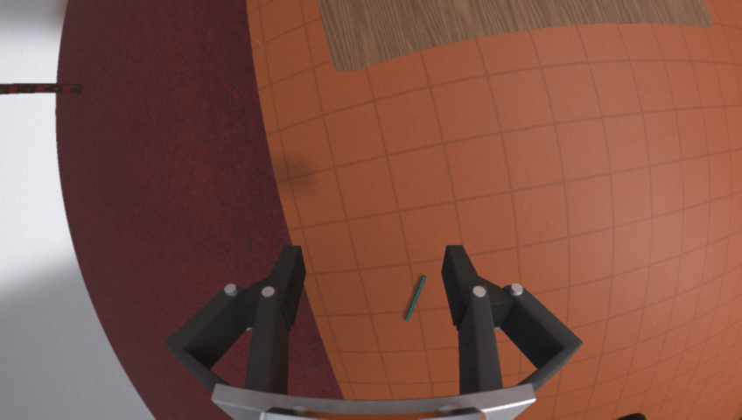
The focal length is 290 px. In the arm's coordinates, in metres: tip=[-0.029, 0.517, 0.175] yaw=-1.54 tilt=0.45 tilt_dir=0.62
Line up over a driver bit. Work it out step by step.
Driver bit: at (416, 297)
Where the gripper would land: (409, 210)
Gap right in the image ~ 0.009 m
Gap up in the image ~ -0.073 m
Image right, in the arm's axes = (cos(yaw), sin(yaw)) = (cos(-1.54), sin(-1.54)) = (0.031, -1.000)
Image up, in the arm's axes = (-sin(yaw), cos(yaw)) = (1.000, 0.031)
Move = gap right * image right + gap up * image up = 0.009 * (0.031, -1.000) + (-0.073) * (1.000, 0.031) = (-0.073, -0.011) m
Target = tip + move = (-0.029, 0.517) + (-0.073, -0.011) = (-0.102, 0.506) m
Distance to move = sqrt((-0.073)**2 + (-0.011)**2) = 0.074 m
Lined up before the move (within 0.02 m)? 0.074 >= 0.02, so no
